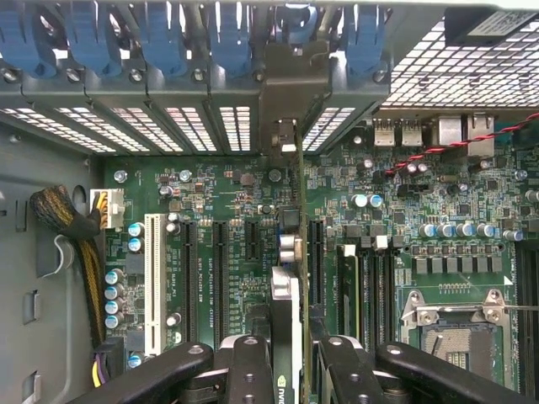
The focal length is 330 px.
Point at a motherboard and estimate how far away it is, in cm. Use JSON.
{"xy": [413, 254], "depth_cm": 22.4}
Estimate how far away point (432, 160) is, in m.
0.226
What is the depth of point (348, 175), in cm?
22.4
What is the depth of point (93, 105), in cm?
12.1
